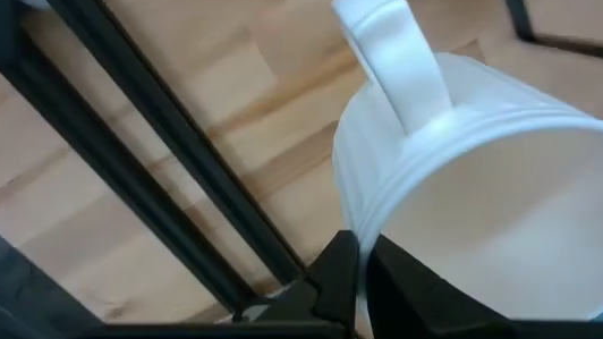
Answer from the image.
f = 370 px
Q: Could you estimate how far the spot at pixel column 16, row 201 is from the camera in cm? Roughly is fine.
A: About 29cm.
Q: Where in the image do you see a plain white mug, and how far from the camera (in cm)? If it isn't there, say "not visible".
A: column 492, row 179, 13cm
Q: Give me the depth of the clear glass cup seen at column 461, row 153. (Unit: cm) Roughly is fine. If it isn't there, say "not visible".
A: not visible
